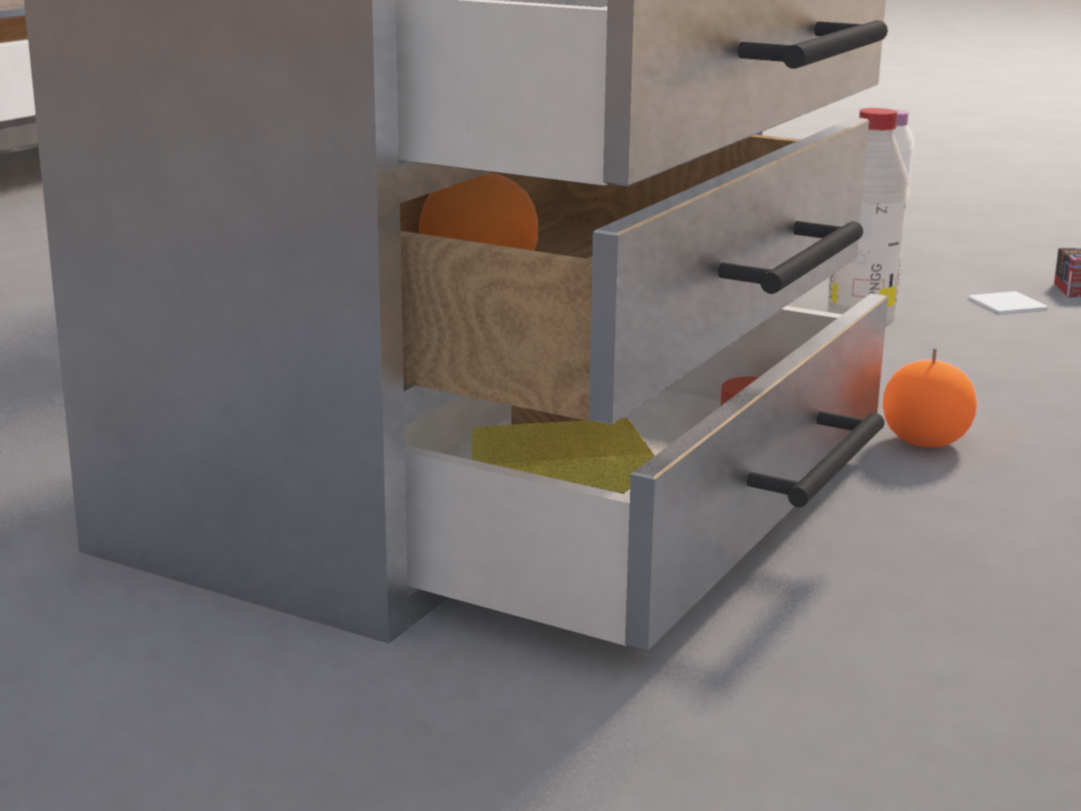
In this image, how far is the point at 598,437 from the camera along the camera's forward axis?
89.1cm

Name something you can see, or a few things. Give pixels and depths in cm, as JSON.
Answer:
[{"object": "tile", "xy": [1007, 303], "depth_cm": 132.8}]

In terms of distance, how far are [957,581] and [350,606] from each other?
324mm

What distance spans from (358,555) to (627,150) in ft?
0.797

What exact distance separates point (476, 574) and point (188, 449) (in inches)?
6.41

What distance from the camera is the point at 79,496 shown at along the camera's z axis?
0.842 m

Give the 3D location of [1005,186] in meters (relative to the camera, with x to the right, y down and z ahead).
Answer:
(0.537, -0.253, 1.796)

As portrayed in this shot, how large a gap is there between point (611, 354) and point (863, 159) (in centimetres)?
33.8

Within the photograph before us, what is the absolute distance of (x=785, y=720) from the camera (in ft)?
2.297

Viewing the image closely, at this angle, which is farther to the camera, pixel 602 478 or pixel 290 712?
pixel 602 478

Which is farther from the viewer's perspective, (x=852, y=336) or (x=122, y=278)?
(x=852, y=336)

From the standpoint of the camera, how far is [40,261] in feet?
4.701

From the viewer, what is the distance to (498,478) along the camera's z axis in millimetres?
735

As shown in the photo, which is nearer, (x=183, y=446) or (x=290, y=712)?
(x=290, y=712)

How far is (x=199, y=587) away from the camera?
81.7 cm

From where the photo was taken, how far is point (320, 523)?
761 millimetres

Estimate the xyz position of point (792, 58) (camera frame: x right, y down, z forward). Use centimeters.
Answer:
(11.6, -15.9, 71.4)

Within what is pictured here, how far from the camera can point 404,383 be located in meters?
0.746
